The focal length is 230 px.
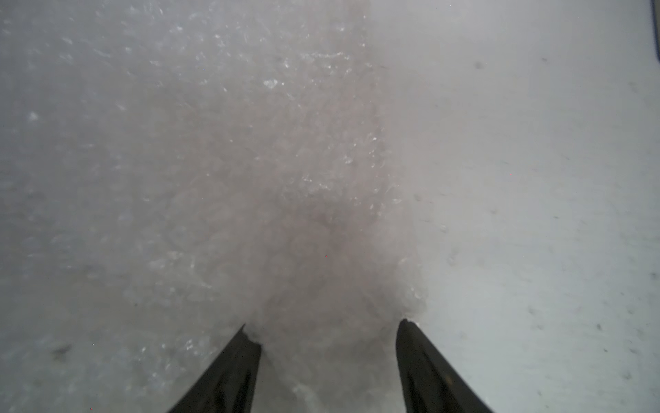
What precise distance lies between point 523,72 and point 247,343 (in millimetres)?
169

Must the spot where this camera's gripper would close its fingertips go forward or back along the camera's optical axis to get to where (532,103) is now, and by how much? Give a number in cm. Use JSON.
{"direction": "forward", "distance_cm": 2.0}

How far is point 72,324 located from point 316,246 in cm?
9.7

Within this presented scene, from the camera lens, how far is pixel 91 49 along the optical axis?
3.79 inches

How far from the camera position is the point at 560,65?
11.8 cm

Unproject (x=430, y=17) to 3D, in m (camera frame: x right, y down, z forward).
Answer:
(0.050, -0.085, 0.113)

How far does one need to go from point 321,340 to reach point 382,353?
2.7 centimetres

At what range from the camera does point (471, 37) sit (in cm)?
11.5

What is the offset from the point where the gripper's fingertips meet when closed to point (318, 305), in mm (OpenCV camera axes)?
(-4, -10, 3)

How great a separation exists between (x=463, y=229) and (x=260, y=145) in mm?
98

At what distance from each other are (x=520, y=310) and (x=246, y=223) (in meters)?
0.129

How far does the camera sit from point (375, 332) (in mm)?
99

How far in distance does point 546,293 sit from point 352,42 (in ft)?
0.465

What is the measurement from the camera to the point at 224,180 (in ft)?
0.319

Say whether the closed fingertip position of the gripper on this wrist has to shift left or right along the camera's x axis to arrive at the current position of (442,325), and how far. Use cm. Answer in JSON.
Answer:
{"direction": "right", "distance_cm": 5.0}

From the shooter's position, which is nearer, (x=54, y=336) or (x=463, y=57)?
(x=54, y=336)

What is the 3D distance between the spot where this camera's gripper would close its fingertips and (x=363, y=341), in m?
0.016

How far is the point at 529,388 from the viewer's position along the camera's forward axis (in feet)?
0.339

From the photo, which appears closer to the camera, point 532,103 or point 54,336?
point 54,336

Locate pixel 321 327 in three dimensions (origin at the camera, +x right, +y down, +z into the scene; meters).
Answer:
(-0.003, 0.049, 0.097)

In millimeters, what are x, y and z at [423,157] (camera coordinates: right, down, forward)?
(44, -20, 107)

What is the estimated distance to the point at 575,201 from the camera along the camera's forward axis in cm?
11.3

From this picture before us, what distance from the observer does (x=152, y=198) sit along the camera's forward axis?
9.4 cm

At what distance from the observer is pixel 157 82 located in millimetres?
98
